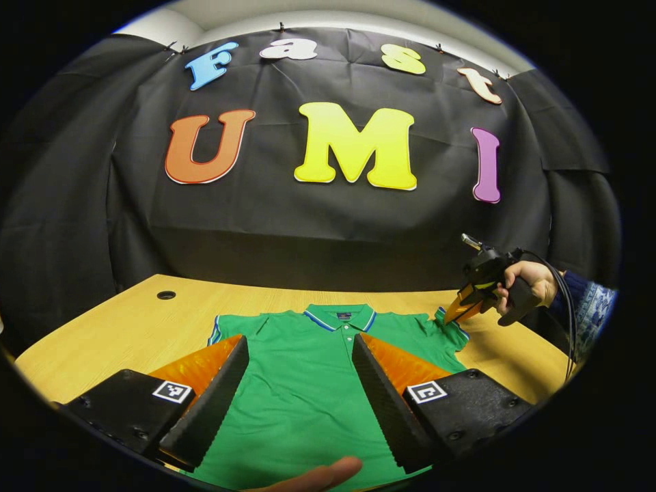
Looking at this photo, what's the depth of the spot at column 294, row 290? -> The spot at column 294, row 290 sits about 59.9 cm away.
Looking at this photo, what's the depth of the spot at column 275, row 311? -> The spot at column 275, row 311 sits about 45.8 cm away.
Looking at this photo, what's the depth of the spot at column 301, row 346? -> The spot at column 301, row 346 sits about 32.6 cm away.
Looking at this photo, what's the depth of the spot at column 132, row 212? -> The spot at column 132, row 212 sits about 50.0 cm away.
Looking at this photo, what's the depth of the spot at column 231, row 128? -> The spot at column 231, row 128 sits about 52.9 cm away.
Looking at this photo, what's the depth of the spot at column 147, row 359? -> The spot at column 147, row 359 sits about 20.7 cm away.
